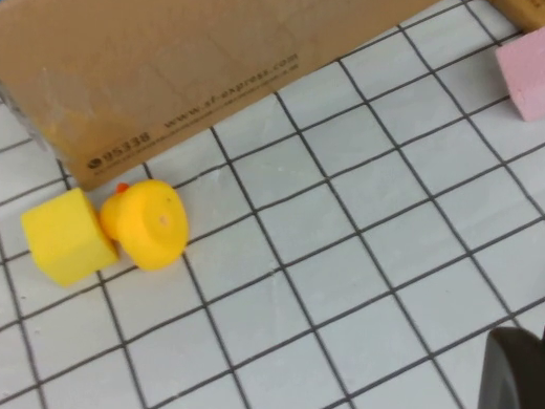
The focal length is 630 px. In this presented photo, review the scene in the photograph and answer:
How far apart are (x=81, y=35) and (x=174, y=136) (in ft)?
0.368

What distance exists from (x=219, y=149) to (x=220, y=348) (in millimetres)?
128

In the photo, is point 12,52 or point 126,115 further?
point 126,115

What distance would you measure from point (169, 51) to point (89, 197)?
113mm

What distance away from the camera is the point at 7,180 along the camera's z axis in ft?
1.341

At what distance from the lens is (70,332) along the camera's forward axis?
0.355 m

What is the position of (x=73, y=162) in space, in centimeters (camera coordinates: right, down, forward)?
(-11.2, -2.4, 36.3)

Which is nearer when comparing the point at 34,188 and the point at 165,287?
the point at 165,287

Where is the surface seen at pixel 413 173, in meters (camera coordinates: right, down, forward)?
(0.085, -0.019, 0.380)

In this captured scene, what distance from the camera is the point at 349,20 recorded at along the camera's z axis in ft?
1.308

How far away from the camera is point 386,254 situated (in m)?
0.357

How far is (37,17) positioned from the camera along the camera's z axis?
0.898 feet

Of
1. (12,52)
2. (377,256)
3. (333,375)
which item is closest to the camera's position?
(12,52)

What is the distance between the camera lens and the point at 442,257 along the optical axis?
35.2 centimetres

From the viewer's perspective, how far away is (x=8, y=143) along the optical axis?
0.423 m

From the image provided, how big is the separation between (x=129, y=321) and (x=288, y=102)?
0.561ft

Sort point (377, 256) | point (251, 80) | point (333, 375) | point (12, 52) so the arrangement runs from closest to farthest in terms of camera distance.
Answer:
point (12, 52)
point (333, 375)
point (377, 256)
point (251, 80)

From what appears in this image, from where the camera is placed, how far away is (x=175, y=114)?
0.378 m

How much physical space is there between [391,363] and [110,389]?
0.149 metres

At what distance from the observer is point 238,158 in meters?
0.398

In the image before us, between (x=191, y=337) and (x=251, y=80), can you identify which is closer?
(x=191, y=337)

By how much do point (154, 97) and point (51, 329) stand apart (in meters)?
0.142

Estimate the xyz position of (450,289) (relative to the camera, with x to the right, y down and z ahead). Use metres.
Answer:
(0.097, 0.047, 0.343)
